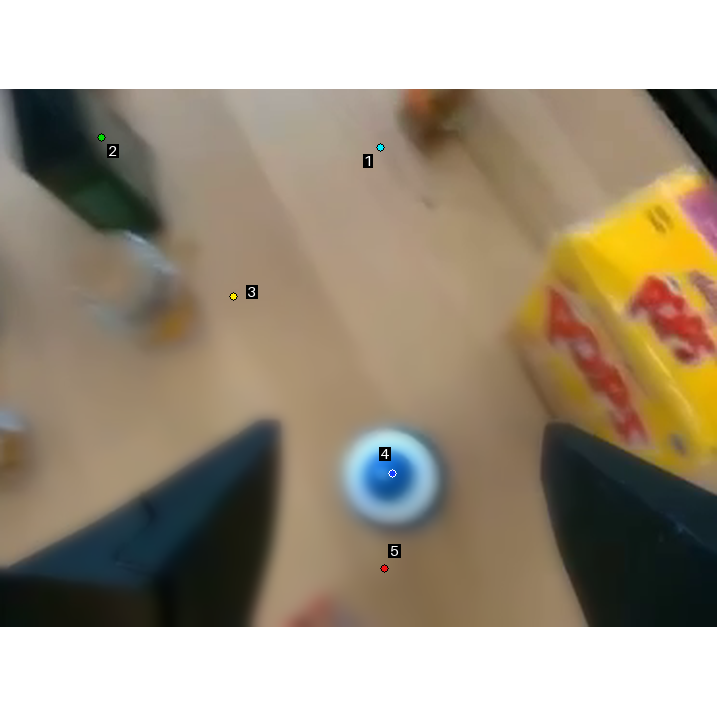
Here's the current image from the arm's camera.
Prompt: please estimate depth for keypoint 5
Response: 271 millimetres

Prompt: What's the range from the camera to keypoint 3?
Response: 308 millimetres

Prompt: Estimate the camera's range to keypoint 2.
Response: 259 millimetres

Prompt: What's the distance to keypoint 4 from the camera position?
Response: 182 millimetres

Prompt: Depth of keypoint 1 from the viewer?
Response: 317 millimetres

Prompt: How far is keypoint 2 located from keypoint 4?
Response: 189 millimetres

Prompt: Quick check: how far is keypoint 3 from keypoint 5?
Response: 146 millimetres

